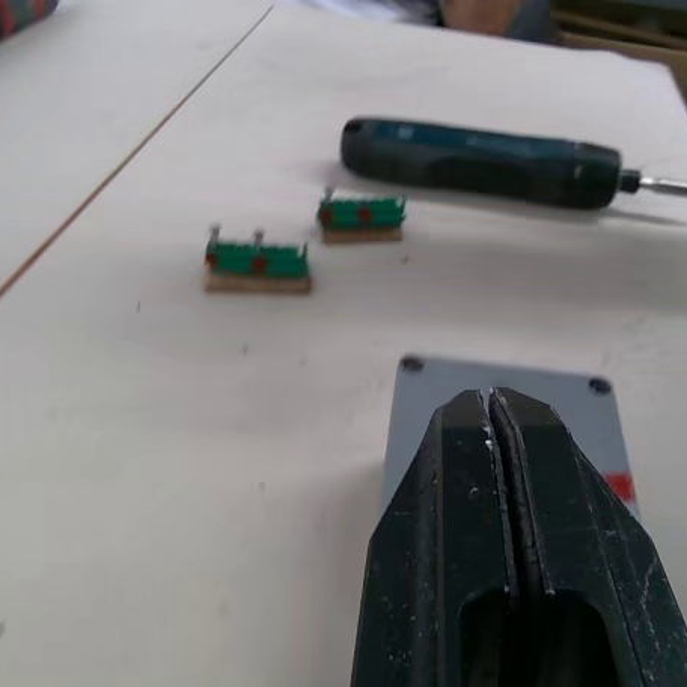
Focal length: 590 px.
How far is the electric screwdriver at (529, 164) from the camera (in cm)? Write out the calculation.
Real size ≈ 3.8 cm
Endpoints: (524, 199), (533, 137)
Apparent size = √((533 - 524)² + (199 - 137)²) = 63 px
Distance from the camera = focal length × real size / apparent size = 590 × 3.8 / 63 = 35.6 cm
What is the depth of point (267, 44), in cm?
51.0
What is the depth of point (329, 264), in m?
0.307
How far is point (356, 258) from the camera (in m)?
0.314
